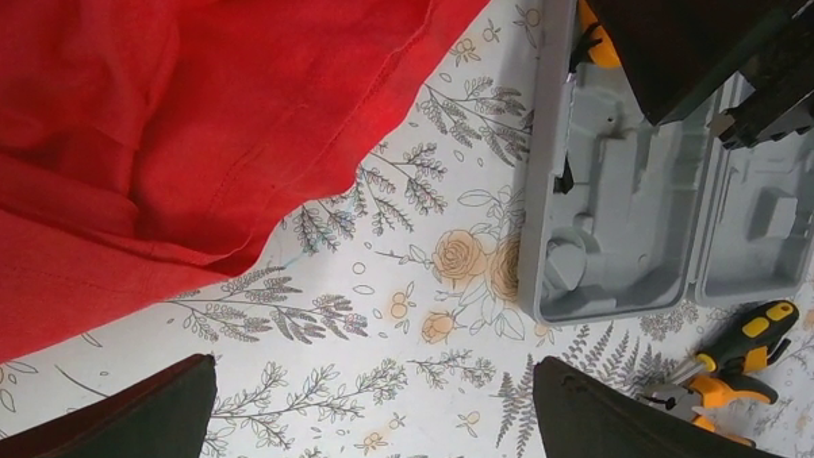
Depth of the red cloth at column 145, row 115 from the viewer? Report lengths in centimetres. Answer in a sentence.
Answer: The distance from the camera to the red cloth comes out to 17.4 cm.
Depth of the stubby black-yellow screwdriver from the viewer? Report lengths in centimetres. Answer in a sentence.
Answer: The distance from the camera to the stubby black-yellow screwdriver comes out to 37.5 cm.
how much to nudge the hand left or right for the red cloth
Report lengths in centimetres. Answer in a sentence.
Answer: Measured left/right from the fingertips, the red cloth sits 7.6 cm to the left.
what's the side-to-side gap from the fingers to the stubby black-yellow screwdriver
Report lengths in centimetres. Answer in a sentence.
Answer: The side offset from the fingertips to the stubby black-yellow screwdriver works out to 27.0 cm to the right.
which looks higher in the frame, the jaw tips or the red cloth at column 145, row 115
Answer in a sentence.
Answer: In the frame, the red cloth at column 145, row 115 appears higher than the jaw tips.
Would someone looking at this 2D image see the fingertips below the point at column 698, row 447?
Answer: No.
